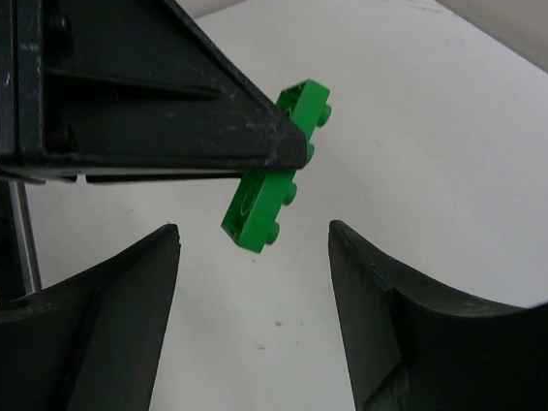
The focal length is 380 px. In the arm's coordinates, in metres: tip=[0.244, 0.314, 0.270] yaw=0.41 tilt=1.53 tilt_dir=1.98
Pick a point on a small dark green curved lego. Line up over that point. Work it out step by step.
Small dark green curved lego: at (249, 222)
Spot straight below the gripper: (253, 230)
Offset right in the picture ≈ 0.000 m
Offset up in the picture ≈ -0.007 m, ignoring height (the point only appears above the landing spot because of the viewpoint)
Picture right, in the arm's axes = (cos(yaw), sin(yaw)) = (cos(0.41), sin(0.41)) = (0.917, 0.399)
Picture up, in the arm's axes = (-sin(yaw), cos(yaw)) = (-0.399, 0.917)
Move = offset right · picture right + offset up · picture up = 0.000 · (0.917, 0.399) + (-0.007) · (-0.399, 0.917) = (0.003, -0.006) m
New position = tip + move = (0.244, 0.314) + (0.003, -0.006) = (0.247, 0.308) m
Length of the move = √(0.003² + (-0.006)²) = 0.007 m
Lined up before moving (within 0.02 m)? 0.007 < 0.02, so yes
